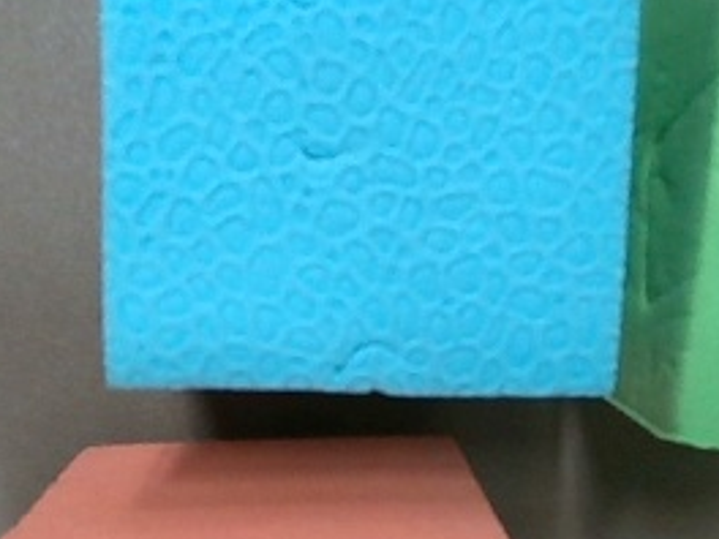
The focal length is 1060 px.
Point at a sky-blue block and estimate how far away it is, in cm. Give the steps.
Pixel: (374, 55)
Endpoints: (103, 120), (631, 128)
Apparent size = √((631 − 103)² + (128 − 120)²) = 528 px
Actual size ≈ 5.9 cm
Distance from the camera = focal length × actual size ÷ apparent size = 1060 × 5.9 ÷ 528 = 11.8 cm
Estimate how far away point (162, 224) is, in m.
0.117
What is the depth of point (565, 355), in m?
0.122
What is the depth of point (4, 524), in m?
0.188
